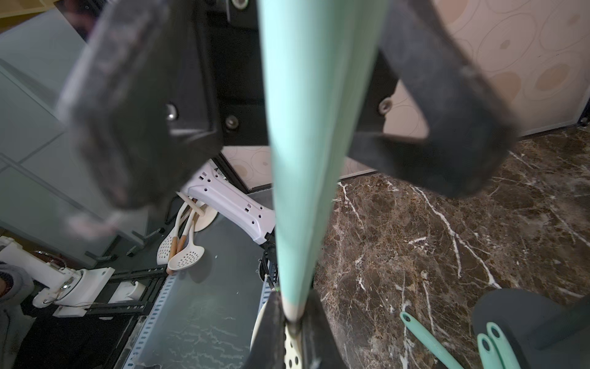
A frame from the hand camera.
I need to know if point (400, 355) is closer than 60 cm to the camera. yes
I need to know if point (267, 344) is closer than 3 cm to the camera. no
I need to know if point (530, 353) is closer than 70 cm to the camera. yes
